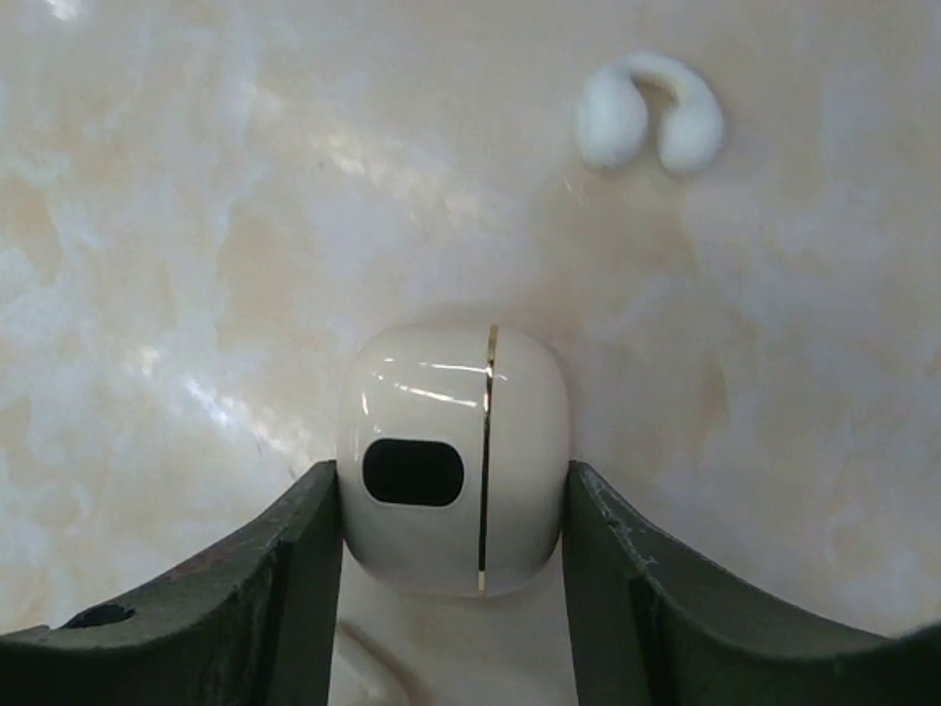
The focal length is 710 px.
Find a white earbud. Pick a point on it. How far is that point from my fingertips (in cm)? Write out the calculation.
Where the fingertips would meet: at (456, 482), depth ≈ 14.9 cm
White earbud: at (611, 110), depth ≈ 13.0 cm
Ahead = object depth - fingertip depth = 13.0 - 14.9 = -1.9 cm
Right of the fingertips ≈ 2.9 cm
Down from the fingertips ≈ -7.1 cm
Distance = sqrt(ahead^2 + right^2 + down^2) = sqrt((-1.9)^2 + 2.9^2 + (-7.1)^2) = 7.9 cm
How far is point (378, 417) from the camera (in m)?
0.13
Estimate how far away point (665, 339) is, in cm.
14.7
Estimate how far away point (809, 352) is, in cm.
14.5
